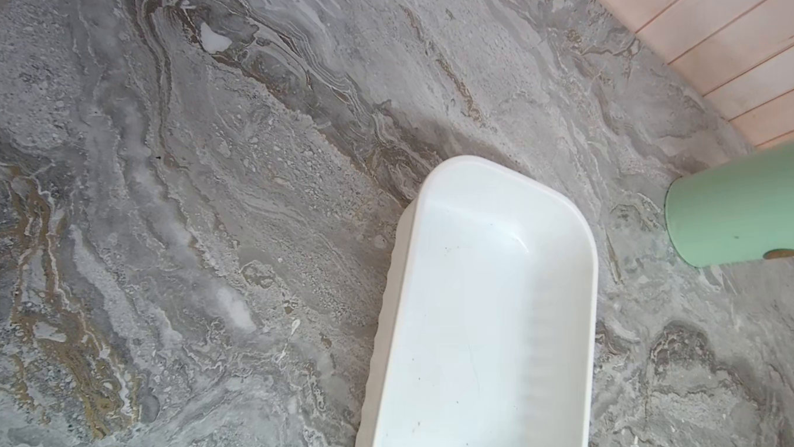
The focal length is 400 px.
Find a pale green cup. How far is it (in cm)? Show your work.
Pixel: (786, 200)
Endpoints: (774, 147), (792, 254)
Size in pixels = sqrt((792 - 774)^2 + (254 - 147)^2) = 109 px
Physical size: about 9.8 cm
Depth = focal length * physical size / size in pixels = 400 * 9.8 / 109 = 36.0 cm
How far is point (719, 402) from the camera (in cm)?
44.6
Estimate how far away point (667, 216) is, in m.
0.451
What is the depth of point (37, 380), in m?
0.212
